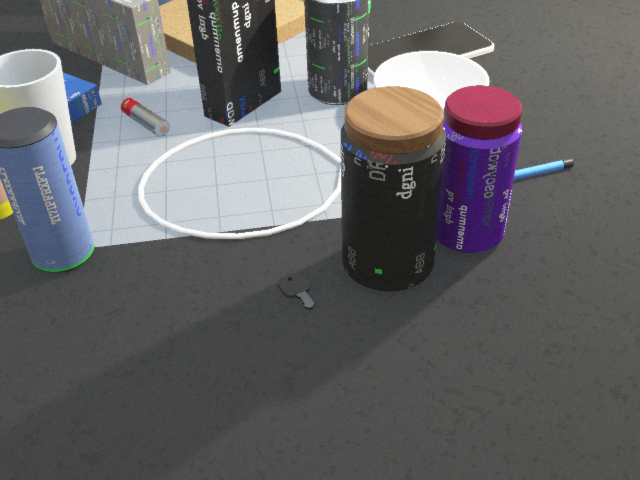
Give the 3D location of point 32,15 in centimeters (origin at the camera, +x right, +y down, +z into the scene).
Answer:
(-38.6, -30.1, 102.2)

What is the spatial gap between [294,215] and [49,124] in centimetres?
22.5

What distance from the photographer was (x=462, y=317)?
59.0 centimetres

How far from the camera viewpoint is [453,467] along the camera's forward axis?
493mm

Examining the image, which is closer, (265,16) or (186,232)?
(186,232)

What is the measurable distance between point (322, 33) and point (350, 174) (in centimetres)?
27.6

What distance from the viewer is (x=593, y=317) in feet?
1.923

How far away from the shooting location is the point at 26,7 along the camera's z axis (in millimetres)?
1042

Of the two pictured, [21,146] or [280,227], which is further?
[280,227]

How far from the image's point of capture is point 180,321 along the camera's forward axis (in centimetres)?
59.6

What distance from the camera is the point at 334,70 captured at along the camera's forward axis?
0.796 metres

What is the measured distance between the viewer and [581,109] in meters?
0.807

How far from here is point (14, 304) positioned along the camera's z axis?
0.616 metres

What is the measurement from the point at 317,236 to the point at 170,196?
15.1 centimetres

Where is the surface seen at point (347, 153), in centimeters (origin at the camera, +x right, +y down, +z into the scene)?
(2.0, -6.1, 54.1)

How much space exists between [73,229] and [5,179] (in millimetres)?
68

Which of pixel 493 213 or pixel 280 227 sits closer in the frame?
pixel 493 213
